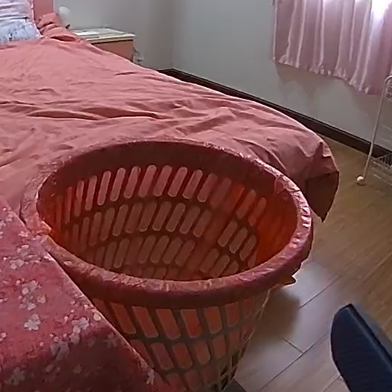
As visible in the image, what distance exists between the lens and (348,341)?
103 mm

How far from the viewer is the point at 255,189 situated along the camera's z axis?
1.698 ft

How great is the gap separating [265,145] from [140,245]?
73.7cm

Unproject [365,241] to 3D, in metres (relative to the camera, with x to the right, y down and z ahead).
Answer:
(0.675, 0.179, 1.728)

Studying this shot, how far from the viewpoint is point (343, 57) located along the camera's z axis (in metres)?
2.431

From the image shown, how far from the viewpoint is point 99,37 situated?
8.475 feet

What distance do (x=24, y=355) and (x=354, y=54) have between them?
8.227 feet

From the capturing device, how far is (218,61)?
3170 millimetres

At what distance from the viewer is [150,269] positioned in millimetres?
607

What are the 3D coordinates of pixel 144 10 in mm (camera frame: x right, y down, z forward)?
(-359, -1351, 3141)

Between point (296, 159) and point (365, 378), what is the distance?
1245 mm

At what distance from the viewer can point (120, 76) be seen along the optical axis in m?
1.758

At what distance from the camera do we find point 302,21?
254.8cm

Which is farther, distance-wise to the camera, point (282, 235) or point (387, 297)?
point (387, 297)

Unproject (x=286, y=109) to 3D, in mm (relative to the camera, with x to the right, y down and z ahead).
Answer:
(587, -557, 2891)

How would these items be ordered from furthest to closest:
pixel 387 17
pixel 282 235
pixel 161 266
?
pixel 387 17 → pixel 161 266 → pixel 282 235

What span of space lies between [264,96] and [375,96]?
2.664 ft

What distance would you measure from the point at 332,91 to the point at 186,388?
247.1 centimetres

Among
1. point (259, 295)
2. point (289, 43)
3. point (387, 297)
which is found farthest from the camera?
point (289, 43)

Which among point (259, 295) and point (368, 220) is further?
point (368, 220)

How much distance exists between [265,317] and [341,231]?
632 millimetres

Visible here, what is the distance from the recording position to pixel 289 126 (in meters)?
1.397

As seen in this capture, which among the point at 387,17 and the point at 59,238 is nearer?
the point at 59,238
